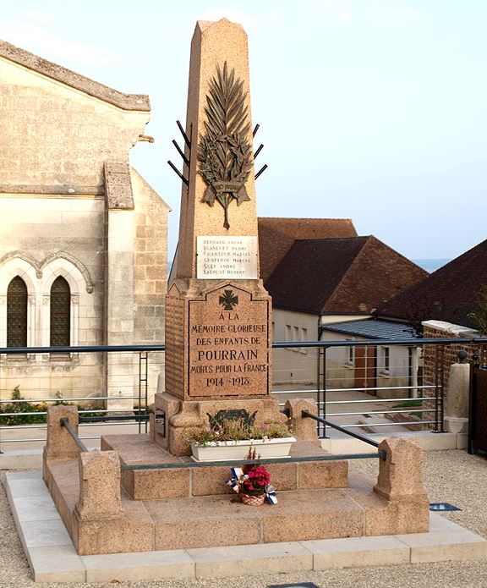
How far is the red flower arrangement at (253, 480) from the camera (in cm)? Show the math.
Opposite edges: (255, 464), (255, 496)
True size ≈ 26.0 cm
Size in the image = 496 − 464 = 32 px
Focal length ≈ 1000 px
Distance = focal length × true size / size in the image = 1000 × 26.0 / 32 = 812.5 cm
